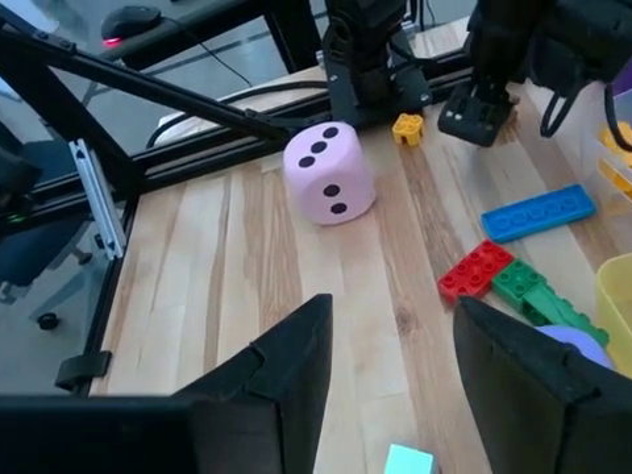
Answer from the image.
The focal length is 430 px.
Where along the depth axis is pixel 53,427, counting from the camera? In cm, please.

3.7 cm

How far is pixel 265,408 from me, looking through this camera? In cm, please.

5.5 cm

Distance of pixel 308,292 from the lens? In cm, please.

43.1 cm

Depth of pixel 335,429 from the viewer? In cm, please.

34.3 cm

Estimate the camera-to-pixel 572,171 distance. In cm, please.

40.8 cm

